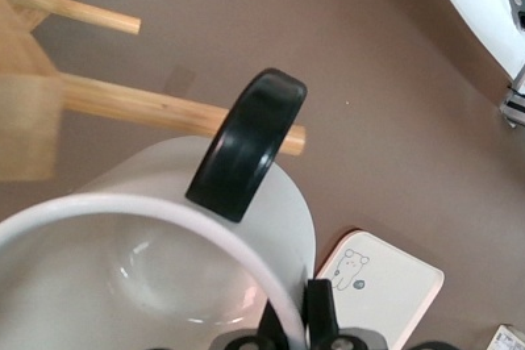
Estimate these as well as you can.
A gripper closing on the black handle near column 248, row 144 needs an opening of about 1.7 centimetres.
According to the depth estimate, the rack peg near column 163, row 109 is 19.7 centimetres from the camera.
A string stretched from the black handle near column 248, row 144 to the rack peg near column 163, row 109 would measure 7.3 centimetres.
